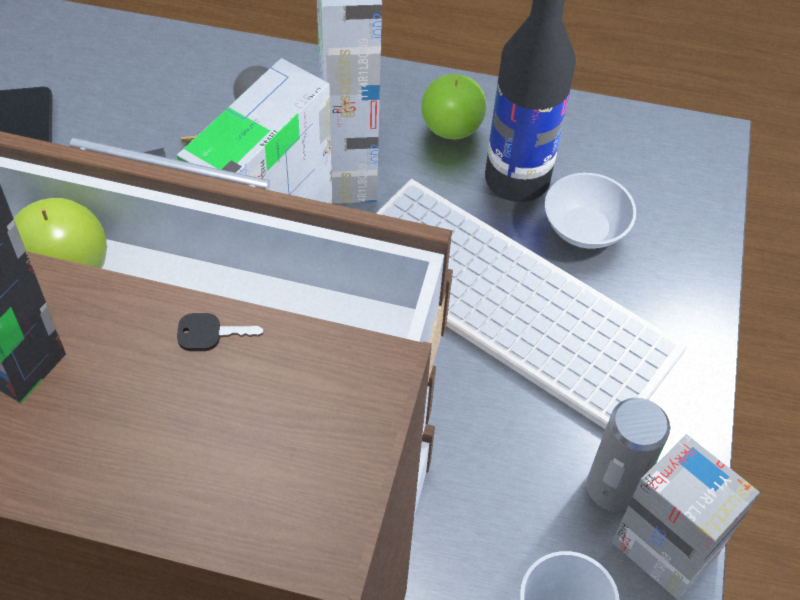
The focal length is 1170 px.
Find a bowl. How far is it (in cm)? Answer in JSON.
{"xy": [590, 210], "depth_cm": 131.9}
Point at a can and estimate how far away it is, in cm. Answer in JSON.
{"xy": [627, 452], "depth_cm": 101.8}
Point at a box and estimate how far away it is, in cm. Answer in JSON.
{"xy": [352, 93], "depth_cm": 117.5}
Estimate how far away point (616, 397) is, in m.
1.169
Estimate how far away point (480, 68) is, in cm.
240.8
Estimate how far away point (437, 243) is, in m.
0.773
